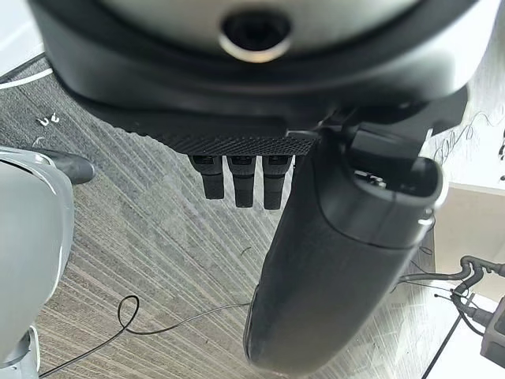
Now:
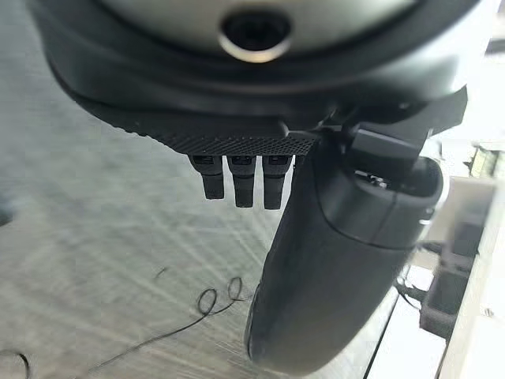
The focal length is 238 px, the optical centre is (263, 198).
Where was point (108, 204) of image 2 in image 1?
hidden
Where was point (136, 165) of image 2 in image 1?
hidden
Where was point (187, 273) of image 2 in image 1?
[262, 255]
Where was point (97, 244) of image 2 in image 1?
[206, 218]
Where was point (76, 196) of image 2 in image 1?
[200, 179]
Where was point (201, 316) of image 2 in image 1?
hidden
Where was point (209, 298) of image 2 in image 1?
hidden
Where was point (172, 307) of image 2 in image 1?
[247, 282]
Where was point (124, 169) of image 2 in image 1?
hidden
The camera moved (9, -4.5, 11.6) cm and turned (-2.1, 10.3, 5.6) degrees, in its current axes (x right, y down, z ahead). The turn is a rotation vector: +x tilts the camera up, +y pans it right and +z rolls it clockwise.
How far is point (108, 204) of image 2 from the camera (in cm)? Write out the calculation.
Same point in image 1: hidden, so can't triangulate
Depth by eye ≈ 52.6 cm
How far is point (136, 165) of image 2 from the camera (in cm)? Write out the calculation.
Same point in image 1: hidden, so can't triangulate
Depth by eye ≈ 54.5 cm
